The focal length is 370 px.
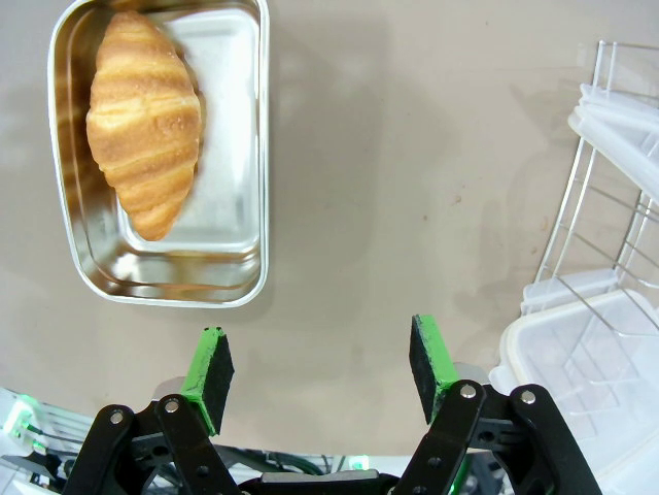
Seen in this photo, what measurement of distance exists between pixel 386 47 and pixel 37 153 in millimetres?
265

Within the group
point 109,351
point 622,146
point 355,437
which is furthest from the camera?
point 355,437

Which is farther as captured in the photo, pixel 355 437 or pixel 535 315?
pixel 355 437

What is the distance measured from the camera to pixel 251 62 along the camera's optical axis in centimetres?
20.6

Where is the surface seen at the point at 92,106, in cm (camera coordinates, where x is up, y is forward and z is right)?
(8.5, 17.3, -13.6)

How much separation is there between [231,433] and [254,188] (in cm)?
26.6

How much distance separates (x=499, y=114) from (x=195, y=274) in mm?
237

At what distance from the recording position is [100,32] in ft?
0.57

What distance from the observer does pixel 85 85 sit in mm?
187

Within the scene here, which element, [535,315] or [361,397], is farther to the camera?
[361,397]

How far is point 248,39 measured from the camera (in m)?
0.20

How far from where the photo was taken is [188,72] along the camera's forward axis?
0.676ft

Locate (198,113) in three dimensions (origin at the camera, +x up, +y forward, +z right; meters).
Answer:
(0.082, 0.198, -0.076)

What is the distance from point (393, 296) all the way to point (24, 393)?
46.9 centimetres

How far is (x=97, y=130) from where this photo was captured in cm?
17.3

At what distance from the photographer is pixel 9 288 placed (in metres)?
0.27

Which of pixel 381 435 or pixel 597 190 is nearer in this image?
pixel 597 190

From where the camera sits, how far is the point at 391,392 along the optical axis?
1.091 feet

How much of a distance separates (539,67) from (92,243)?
328 millimetres

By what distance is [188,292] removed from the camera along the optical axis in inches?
9.11

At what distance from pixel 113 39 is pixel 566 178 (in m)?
0.32

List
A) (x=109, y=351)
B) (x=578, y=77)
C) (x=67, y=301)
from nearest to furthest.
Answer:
1. (x=578, y=77)
2. (x=67, y=301)
3. (x=109, y=351)

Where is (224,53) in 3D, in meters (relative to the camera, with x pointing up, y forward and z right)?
(0.124, 0.202, -0.064)
